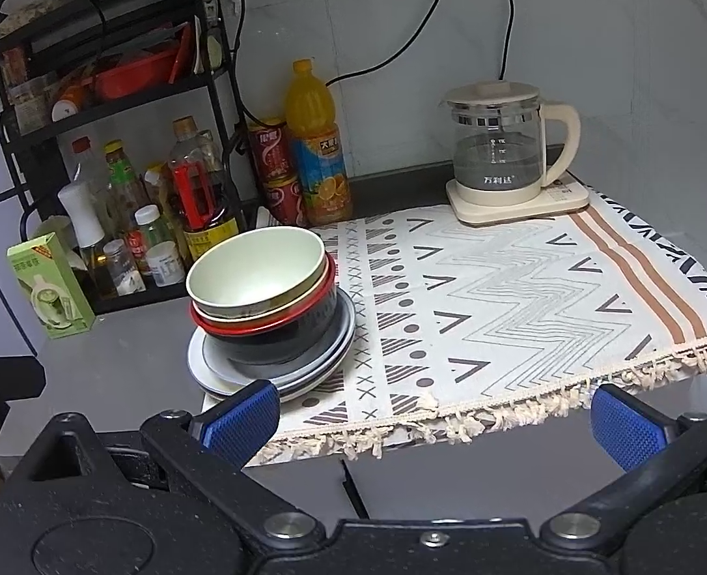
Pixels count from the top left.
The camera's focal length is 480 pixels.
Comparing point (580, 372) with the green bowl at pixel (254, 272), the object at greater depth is the green bowl at pixel (254, 272).
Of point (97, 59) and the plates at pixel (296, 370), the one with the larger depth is point (97, 59).
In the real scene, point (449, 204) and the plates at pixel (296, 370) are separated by 47 centimeters, point to point.
